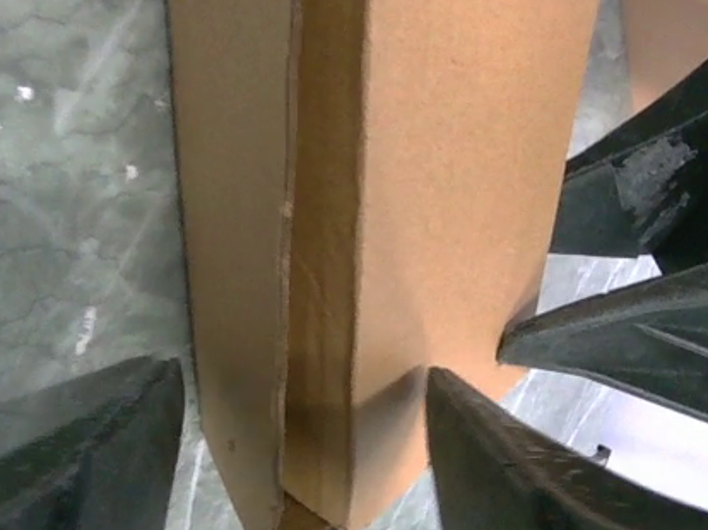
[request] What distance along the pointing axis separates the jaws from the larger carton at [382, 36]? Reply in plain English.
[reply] Moving straight along its axis, the tool tip reaches the level of the larger carton at [382, 36] after 1.2 cm.
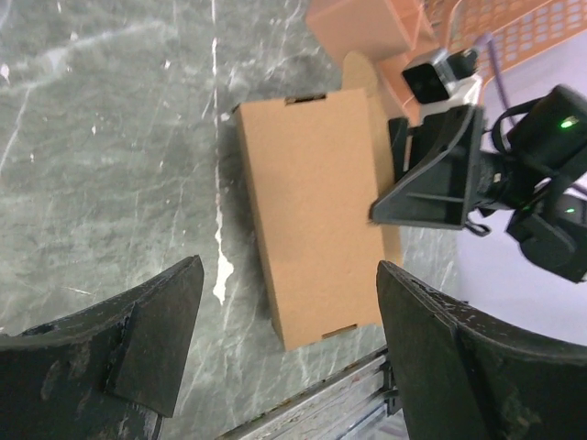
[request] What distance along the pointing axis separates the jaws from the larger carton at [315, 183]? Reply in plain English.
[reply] Moving straight along its axis, the tool tip reaches the level of the larger carton at [315, 183] after 10.3 cm.
